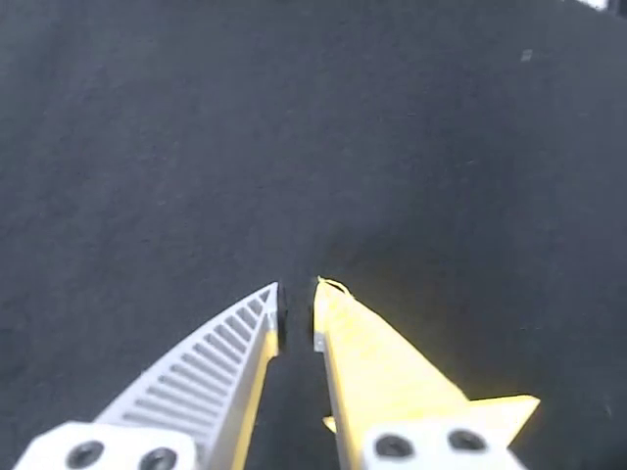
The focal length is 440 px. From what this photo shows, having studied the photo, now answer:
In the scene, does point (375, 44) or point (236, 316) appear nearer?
point (236, 316)

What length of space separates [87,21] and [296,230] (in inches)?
4.34

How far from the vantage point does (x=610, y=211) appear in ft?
0.665

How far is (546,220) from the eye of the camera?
0.196 meters

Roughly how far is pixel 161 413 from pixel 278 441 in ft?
0.324

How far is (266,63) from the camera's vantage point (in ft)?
0.583

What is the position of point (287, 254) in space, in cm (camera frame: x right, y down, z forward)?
(-0.6, 1.0, 17.4)

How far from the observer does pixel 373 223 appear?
7.15 inches

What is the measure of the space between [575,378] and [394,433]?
0.525ft

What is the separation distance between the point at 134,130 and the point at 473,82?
142 mm

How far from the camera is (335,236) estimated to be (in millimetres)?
178

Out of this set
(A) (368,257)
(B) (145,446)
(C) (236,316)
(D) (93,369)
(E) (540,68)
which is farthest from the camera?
(E) (540,68)

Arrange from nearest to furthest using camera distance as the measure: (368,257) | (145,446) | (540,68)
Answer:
1. (145,446)
2. (368,257)
3. (540,68)

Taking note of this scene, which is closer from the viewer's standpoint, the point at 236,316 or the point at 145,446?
the point at 145,446

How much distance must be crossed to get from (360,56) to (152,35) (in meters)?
0.082

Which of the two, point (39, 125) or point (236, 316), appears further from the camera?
point (39, 125)

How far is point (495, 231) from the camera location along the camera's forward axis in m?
0.191

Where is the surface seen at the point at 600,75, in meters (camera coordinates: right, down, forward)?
(0.138, -0.071, 0.207)

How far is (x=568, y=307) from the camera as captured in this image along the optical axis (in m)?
0.195

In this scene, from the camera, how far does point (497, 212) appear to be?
19.2 centimetres

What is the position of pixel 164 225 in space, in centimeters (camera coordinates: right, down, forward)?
(-5.2, -0.1, 16.6)

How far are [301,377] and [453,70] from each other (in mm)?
143

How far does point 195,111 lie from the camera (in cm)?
17.1
